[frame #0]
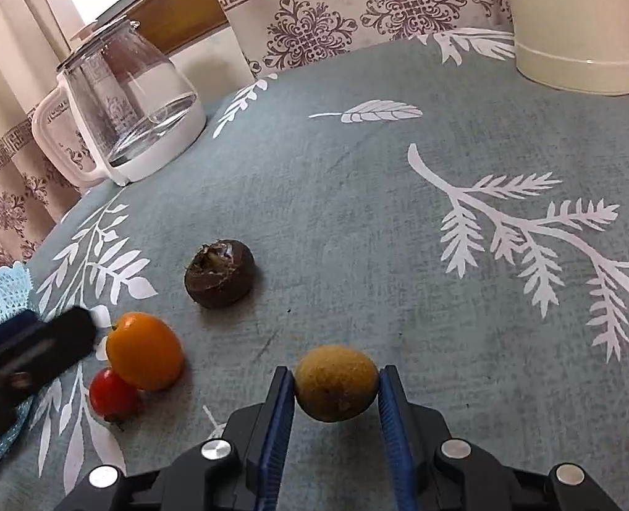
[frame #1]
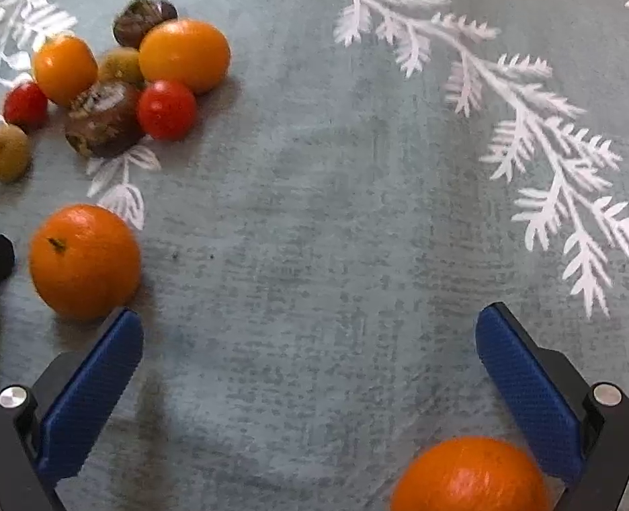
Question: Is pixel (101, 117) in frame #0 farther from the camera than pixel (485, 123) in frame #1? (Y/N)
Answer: Y

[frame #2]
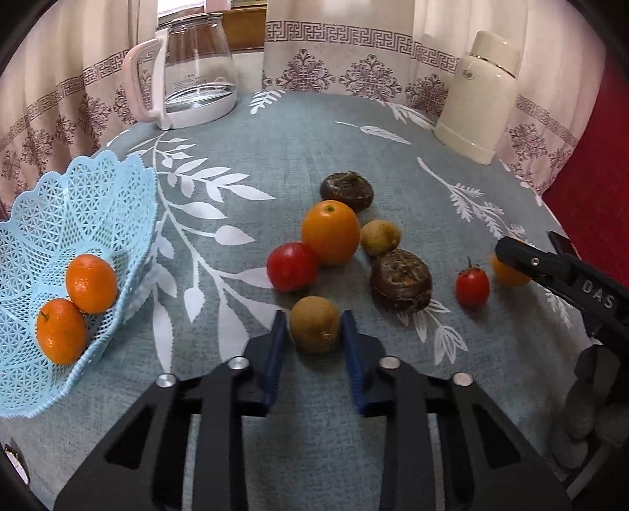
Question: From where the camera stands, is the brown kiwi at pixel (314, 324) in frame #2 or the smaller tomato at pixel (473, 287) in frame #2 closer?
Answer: The brown kiwi

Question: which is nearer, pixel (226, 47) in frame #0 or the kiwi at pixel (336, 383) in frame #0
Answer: The kiwi at pixel (336, 383) in frame #0

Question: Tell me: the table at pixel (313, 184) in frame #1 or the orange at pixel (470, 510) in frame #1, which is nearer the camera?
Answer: The orange

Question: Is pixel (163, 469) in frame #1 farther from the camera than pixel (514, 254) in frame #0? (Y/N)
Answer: N

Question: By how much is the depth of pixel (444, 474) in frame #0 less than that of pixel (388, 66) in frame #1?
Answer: 0.114 m

